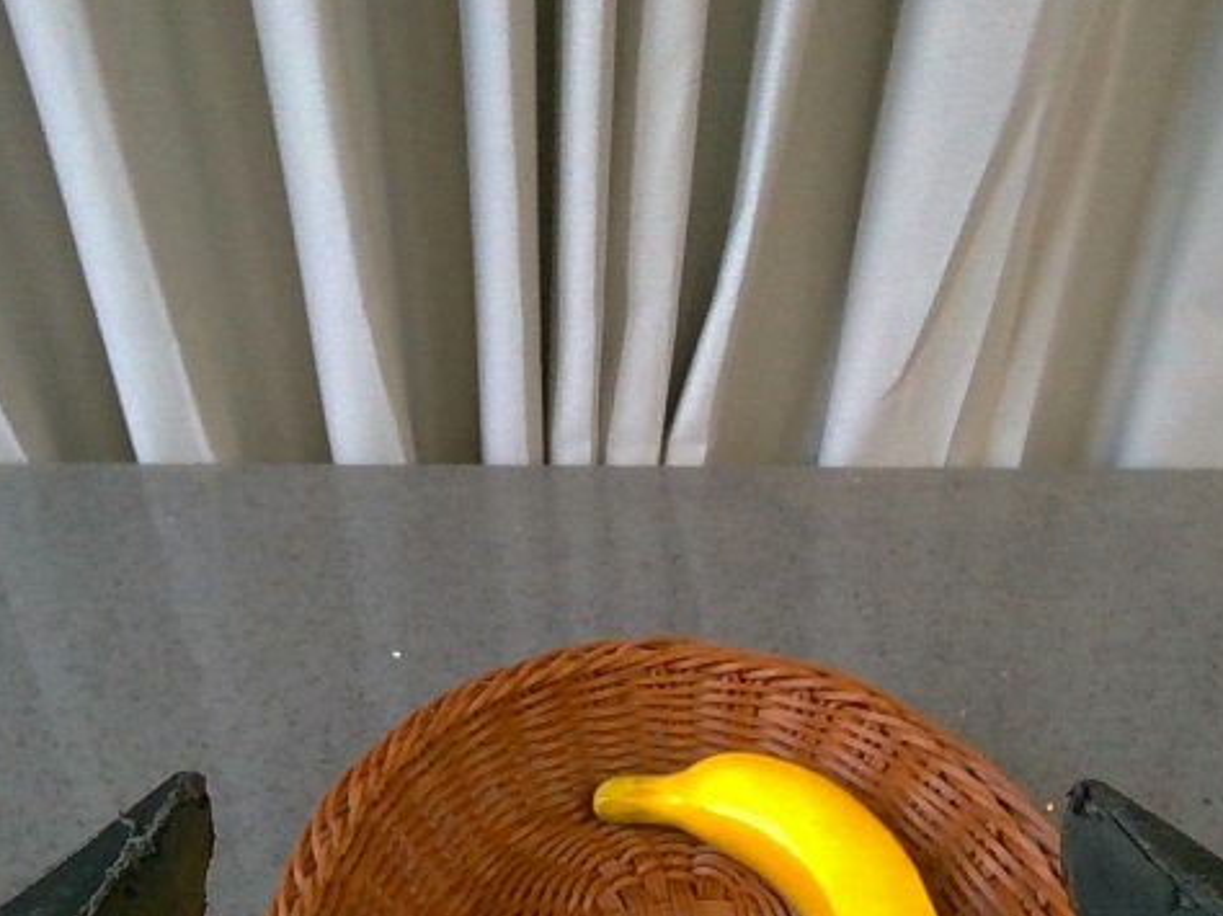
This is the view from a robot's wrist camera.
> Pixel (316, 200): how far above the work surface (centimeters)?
17.4cm.
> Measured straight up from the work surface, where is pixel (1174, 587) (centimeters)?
0.0cm.
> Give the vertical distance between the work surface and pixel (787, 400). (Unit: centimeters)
4.2cm.
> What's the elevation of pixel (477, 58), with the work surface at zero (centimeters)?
24.7cm.
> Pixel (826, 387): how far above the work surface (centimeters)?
5.3cm.
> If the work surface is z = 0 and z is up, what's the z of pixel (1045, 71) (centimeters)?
24.2cm.
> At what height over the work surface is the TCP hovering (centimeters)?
23.3cm.
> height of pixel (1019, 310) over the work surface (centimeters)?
11.0cm.
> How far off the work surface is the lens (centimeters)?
30.7cm.
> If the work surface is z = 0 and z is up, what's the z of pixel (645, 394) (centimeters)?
5.6cm.
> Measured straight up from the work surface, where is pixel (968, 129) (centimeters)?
21.5cm.
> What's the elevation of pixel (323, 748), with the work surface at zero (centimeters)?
0.0cm.
